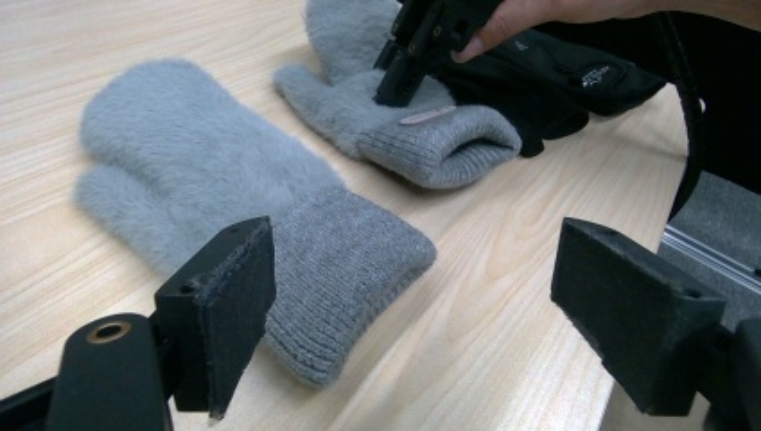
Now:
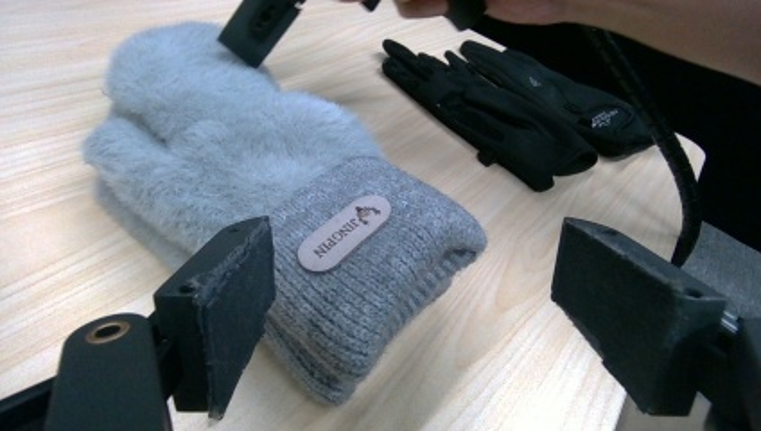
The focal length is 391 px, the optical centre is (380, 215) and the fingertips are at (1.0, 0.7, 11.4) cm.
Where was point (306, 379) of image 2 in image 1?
[290, 363]
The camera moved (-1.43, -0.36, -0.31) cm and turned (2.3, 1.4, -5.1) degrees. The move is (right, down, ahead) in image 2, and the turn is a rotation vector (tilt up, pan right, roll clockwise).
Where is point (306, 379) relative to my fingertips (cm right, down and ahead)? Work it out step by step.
Match in image 1: (290, 363)
Lens distortion: small
Without the rotation = (290, 363) rotated by (-2.3, -1.4, 5.1) degrees = (265, 373)
Shift in x = 265 - 306 = -41 px
Pixels from centre = 265 - 380 = -115 px
Depth = (focal length * move right - pixels from centre * move ahead) / shift = (391 * (-1.43) - (-115) * (-0.31)) / (-41) = (-559.13 - 35.65) / (-41) = -594.78 / (-41) = 14.5 cm
Right of the camera = (x - centre x) * depth / focal length = (306 - 380) * 14.5 / 391 = -2.7 cm
Down from the camera = (y - centre y) * depth / focal length = (379 - 215) * 14.5 / 391 = 6.1 cm
Offset = (right, down, depth) - fingertips = (-2.7, 6.1, 14.5) - (1.0, 0.7, 11.4) = (-3.7, 5.4, 3.1) cm
Between the fingers? no
